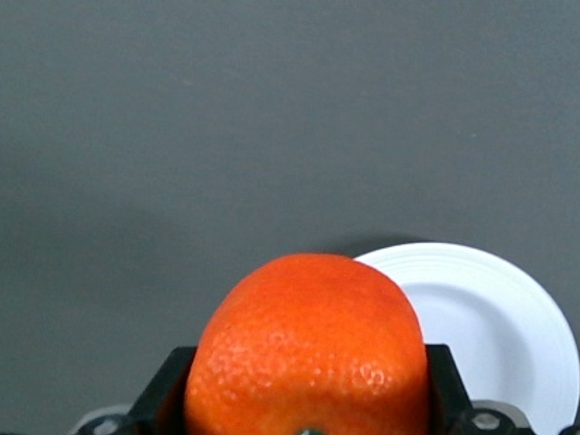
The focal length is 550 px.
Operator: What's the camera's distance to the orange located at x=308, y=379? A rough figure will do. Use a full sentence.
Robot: The camera is separated from the orange located at x=308, y=379 by 5 inches.
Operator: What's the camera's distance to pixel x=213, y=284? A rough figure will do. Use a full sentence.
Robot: The camera is separated from pixel x=213, y=284 by 16 inches.
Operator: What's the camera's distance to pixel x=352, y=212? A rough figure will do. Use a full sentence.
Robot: The camera is separated from pixel x=352, y=212 by 15 inches.
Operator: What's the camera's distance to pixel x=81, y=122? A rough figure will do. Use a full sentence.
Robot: The camera is separated from pixel x=81, y=122 by 15 inches.
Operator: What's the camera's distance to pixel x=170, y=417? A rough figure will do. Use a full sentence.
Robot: The camera is separated from pixel x=170, y=417 by 5 inches.
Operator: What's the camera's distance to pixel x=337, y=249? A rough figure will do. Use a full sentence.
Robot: The camera is separated from pixel x=337, y=249 by 15 inches.
